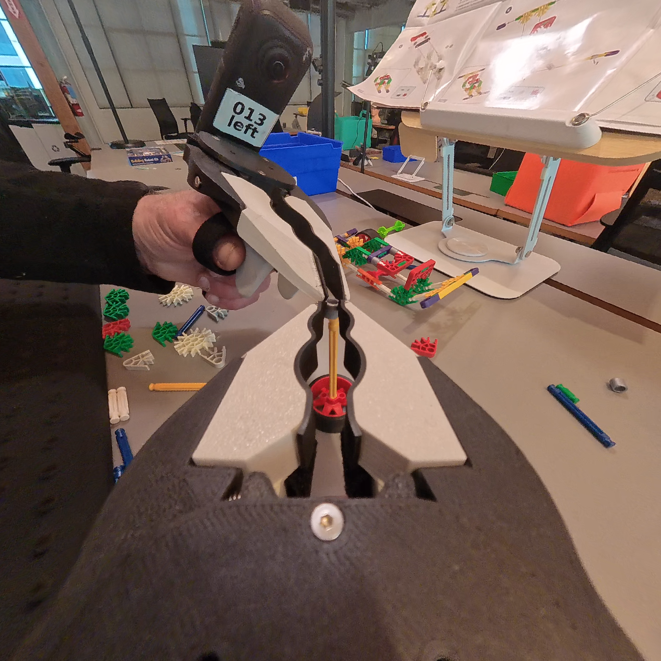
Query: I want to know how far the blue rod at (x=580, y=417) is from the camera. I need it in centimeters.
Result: 22
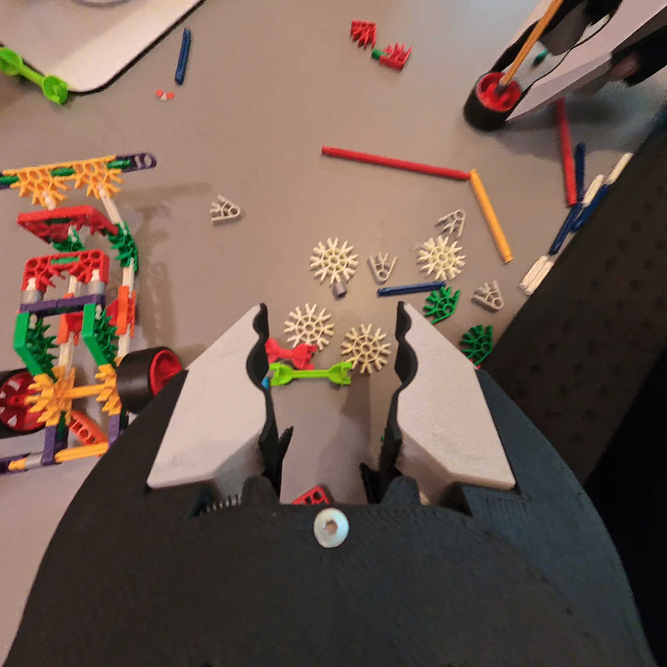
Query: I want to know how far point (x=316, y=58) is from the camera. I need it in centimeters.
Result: 26
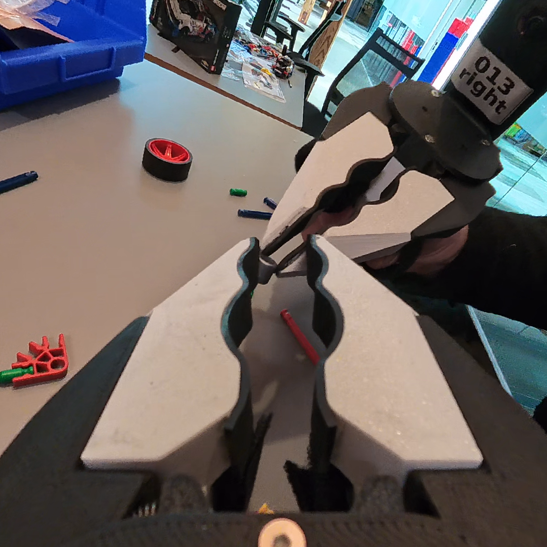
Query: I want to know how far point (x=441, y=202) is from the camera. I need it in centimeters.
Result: 19
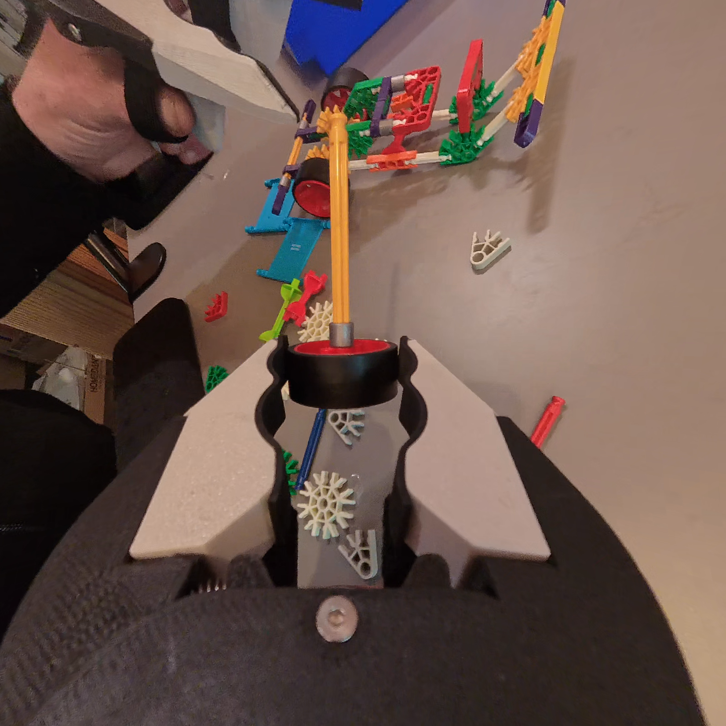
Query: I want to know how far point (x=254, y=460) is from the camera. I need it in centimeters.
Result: 8
